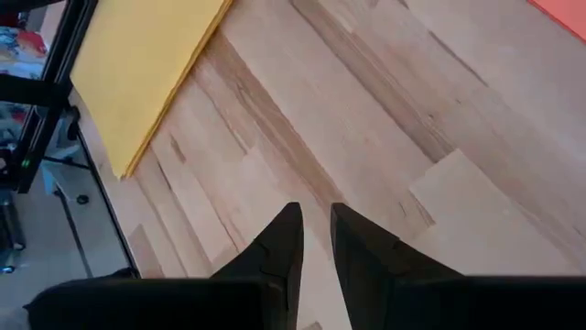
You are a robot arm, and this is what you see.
Quick check: fingertips to the yellow sheet at (146, 63), along the approach axis, how far? [inches] Just the number. -> 12
Compute the x-y correction (end-effector frame, no approach) needed to point the gripper at the yellow sheet at (146, 63). [inches] -> 8 to the left, 2 up
